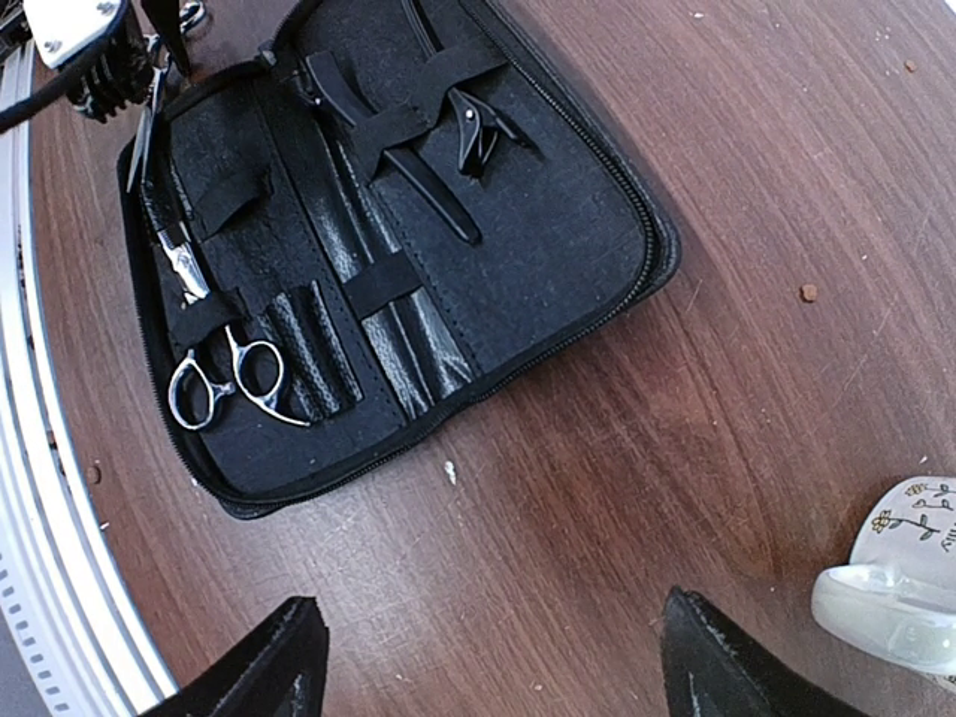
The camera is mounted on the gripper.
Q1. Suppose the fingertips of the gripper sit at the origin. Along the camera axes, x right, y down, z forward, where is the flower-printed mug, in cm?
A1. [12.3, 2.3, 1.7]

